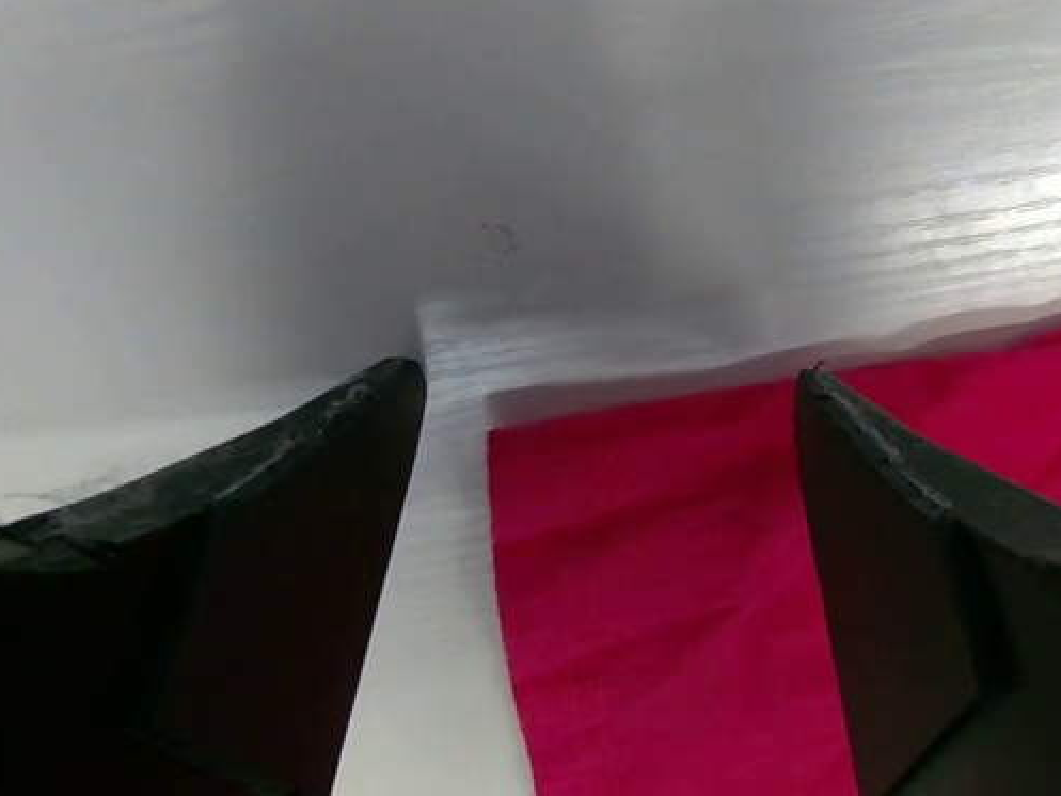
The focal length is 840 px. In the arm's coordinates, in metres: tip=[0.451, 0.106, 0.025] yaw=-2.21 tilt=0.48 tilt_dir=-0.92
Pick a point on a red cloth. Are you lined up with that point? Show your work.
Red cloth: at (652, 555)
Spot straight below the gripper: (597, 361)
Gap right in the image ≈ 0.011 m
Gap up in the image ≈ -0.049 m
Image right, in the arm's axes = (cos(yaw), sin(yaw)) = (cos(-2.21), sin(-2.21)) = (-0.597, -0.803)
Image up, in the arm's axes = (-sin(yaw), cos(yaw)) = (0.803, -0.597)
Move = gap right × image right + gap up × image up = 0.011 × (-0.597, -0.803) + (-0.049) × (0.803, -0.597) = (-0.046, 0.020) m
Target = tip + move = (0.451, 0.106) + (-0.046, 0.020) = (0.405, 0.126) m
Distance to move = √((-0.046)² + 0.020²) = 0.050 m
Lined up (within 0.02 m)? 0.050 ≥ 0.02, so no
